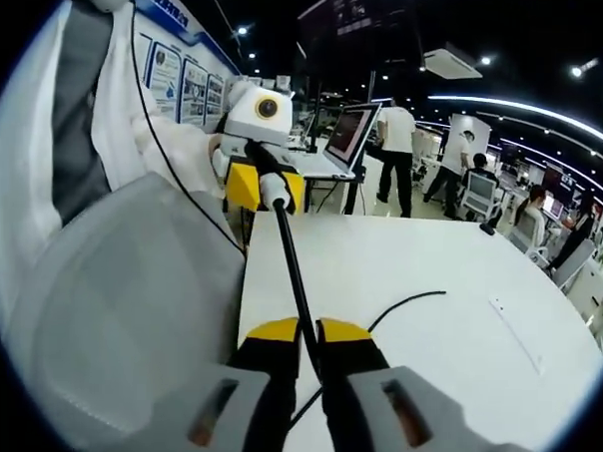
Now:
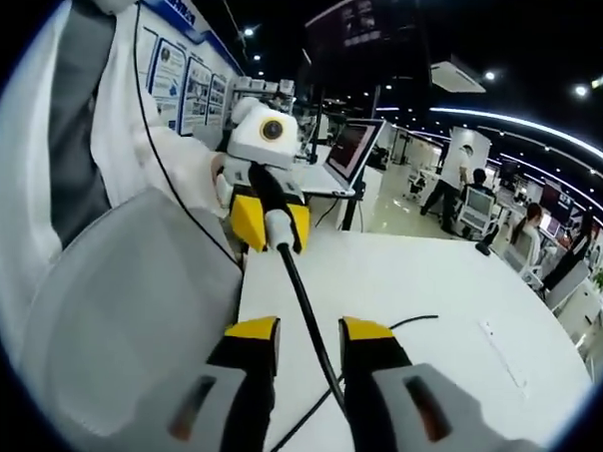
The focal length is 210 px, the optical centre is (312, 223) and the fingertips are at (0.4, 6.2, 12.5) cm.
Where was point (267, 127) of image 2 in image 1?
[262, 105]
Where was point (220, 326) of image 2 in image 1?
[223, 315]
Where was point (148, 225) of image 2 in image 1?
[148, 206]
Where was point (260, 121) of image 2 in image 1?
[255, 100]
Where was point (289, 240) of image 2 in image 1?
[283, 197]
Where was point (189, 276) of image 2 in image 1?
[190, 260]
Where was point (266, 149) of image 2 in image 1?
[261, 126]
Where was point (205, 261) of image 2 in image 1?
[206, 246]
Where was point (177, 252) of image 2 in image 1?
[177, 235]
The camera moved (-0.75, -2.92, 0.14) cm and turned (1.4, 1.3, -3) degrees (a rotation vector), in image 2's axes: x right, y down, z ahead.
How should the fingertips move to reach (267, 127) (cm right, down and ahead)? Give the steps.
Match in image 1: (262, 105)
Lens distortion: too large to triangulate
Estimated depth ≈ 23.1 cm
Right of the camera ≈ -5.5 cm
Down from the camera ≈ -11.7 cm
Offset = (right, down, depth) − fingertips = (-5.5, -11.7, 23.1) − (0.4, 6.2, 12.5) = (-5.9, -17.9, 10.6) cm
If I closed now, would that point be between the fingertips? no
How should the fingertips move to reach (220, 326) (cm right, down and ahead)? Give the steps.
Match in image 1: (223, 315)
Lens distortion: too large to triangulate
Estimated depth ≈ 30.0 cm
Right of the camera ≈ -15.7 cm
Down from the camera ≈ 17.5 cm
Offset = (right, down, depth) − fingertips = (-15.7, 17.5, 30.0) − (0.4, 6.2, 12.5) = (-16.1, 11.3, 17.5) cm
If I closed now, would that point be between the fingertips? no
